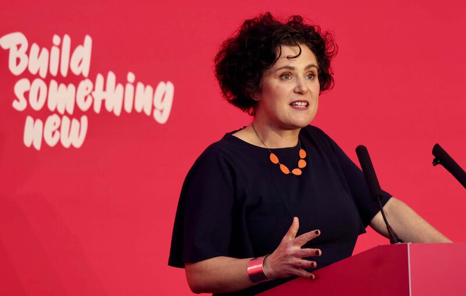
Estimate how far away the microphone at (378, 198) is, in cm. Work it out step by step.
Opposite edges: (359, 145), (395, 243)
Real span across the line of sight: about 21.8 cm
Apparent span = sqrt((395 - 359)^2 + (243 - 145)^2) = 104 px
Focal length: about 2720 px
Distance from the camera = focal length * real span / apparent span = 2720 * 21.8 / 104 = 570.2 cm
